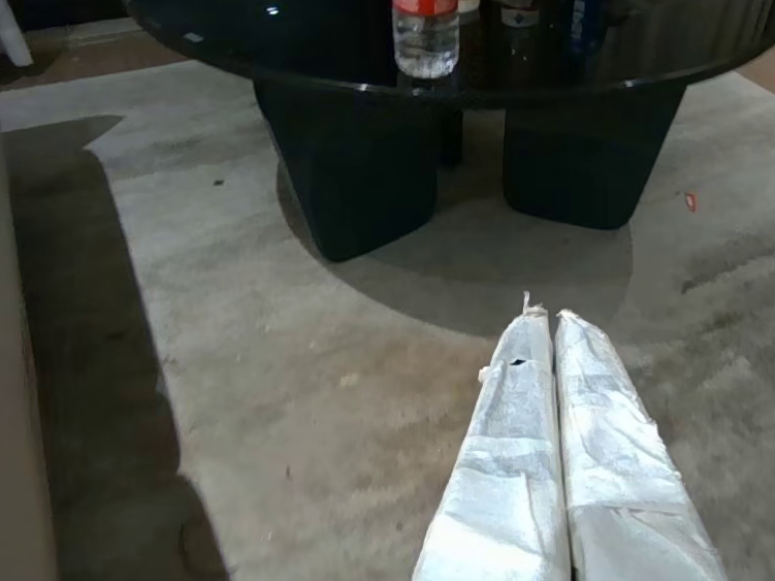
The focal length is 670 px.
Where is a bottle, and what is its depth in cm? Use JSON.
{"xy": [415, 39], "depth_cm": 65.8}
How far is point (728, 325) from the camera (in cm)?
108.4
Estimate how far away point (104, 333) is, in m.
1.02
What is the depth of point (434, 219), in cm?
125.3
